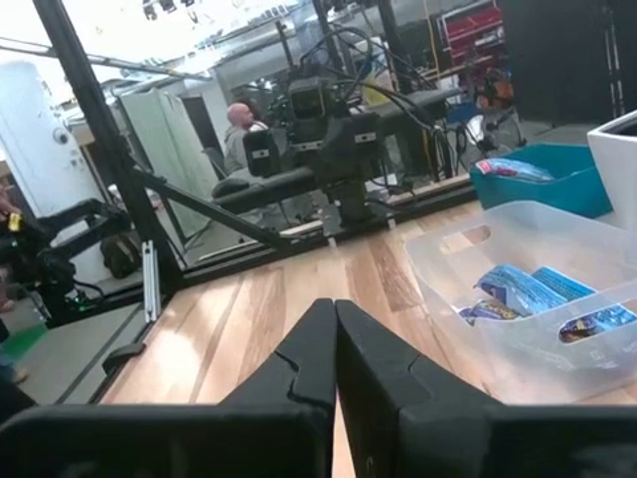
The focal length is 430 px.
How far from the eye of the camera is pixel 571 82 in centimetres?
389.9

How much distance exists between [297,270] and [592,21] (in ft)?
13.382

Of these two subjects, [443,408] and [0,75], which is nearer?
[443,408]

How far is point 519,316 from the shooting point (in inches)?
14.71

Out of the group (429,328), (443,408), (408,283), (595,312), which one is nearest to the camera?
(443,408)

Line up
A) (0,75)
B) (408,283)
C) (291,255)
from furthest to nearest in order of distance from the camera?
(0,75) → (291,255) → (408,283)

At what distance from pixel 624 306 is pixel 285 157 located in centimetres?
42.4

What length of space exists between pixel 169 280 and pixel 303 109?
408 mm

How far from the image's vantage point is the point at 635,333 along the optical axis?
291 millimetres

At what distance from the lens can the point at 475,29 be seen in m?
4.059

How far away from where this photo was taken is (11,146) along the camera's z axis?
3280mm

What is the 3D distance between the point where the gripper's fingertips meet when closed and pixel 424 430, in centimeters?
5.8

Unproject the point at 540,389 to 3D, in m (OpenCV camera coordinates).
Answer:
(0.154, 0.105, 0.306)

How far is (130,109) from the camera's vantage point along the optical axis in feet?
14.143

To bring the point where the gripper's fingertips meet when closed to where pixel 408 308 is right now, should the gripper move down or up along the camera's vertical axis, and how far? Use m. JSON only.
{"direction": "down", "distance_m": 0.059}

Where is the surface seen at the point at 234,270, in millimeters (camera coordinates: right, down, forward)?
(-156, 57, 784)

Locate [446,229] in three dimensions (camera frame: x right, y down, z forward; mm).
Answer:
(132, -10, 456)

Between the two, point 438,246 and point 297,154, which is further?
point 297,154

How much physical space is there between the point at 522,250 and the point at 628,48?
12.946 feet

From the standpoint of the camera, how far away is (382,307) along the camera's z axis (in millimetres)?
505

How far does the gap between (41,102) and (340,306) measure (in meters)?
4.234

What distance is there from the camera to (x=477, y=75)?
418.1 centimetres

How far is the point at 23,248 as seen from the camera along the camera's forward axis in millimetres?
737

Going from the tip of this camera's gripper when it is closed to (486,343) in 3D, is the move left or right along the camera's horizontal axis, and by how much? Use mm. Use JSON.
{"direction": "right", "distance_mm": 111}

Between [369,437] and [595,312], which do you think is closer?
[369,437]

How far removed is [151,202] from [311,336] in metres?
0.724

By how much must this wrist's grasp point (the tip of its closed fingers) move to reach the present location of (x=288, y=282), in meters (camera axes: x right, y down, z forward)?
(-0.051, 0.048, 0.560)
